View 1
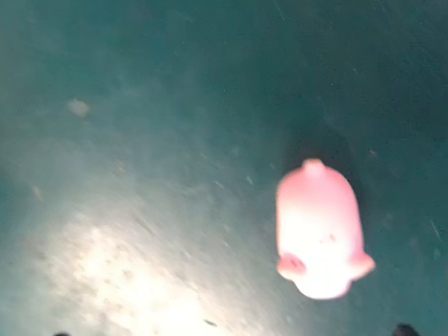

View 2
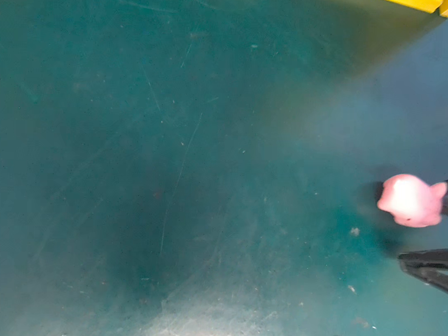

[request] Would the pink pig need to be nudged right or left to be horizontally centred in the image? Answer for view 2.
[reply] left
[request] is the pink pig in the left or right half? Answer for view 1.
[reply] right
